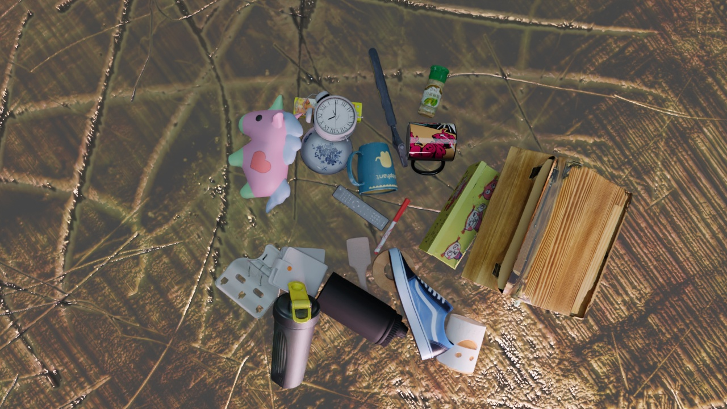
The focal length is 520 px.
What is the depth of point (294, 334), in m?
1.027
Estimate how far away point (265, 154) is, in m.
1.034
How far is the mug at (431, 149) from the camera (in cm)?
112.9
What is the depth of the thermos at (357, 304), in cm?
111.6
